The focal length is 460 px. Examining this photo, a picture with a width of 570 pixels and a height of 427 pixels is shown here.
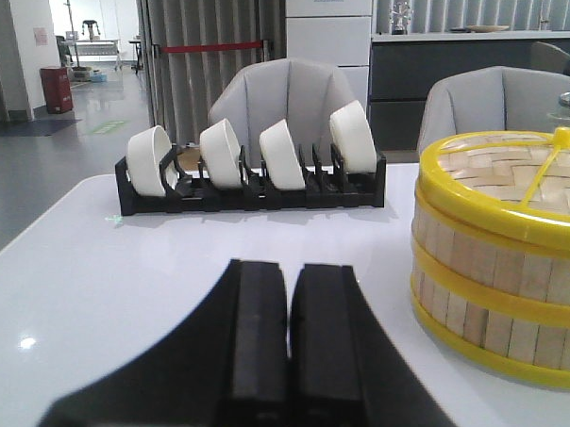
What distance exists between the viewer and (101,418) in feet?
0.211

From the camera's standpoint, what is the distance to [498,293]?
1.160ft

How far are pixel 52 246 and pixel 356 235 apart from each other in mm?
399

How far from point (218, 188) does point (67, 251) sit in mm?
230

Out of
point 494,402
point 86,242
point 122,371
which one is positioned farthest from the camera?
point 86,242

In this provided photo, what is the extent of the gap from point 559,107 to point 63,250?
766mm

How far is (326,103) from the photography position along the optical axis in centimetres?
144.9

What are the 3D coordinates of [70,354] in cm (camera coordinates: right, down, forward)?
(-18.6, 12.2, 41.3)

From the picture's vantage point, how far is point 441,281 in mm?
397

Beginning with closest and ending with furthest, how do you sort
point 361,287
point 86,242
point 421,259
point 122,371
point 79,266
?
point 122,371
point 421,259
point 361,287
point 79,266
point 86,242

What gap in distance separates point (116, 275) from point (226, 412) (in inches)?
19.70

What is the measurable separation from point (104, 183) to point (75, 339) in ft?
1.550

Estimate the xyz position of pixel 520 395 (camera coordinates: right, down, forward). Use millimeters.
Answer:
(178, 137, 357)

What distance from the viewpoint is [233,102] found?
146.2cm

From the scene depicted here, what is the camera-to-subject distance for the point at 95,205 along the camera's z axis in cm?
74.6

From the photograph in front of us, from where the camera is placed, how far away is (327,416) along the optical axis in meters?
0.075

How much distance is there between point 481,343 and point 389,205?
0.361m

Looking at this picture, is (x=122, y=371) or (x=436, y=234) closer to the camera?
(x=122, y=371)

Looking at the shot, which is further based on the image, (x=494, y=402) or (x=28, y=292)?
(x=28, y=292)

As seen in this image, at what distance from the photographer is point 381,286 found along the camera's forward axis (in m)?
0.505

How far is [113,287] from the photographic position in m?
0.515

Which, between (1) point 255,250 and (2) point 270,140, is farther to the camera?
(2) point 270,140

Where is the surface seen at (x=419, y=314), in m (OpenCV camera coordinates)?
(0.127, 0.095, 0.441)
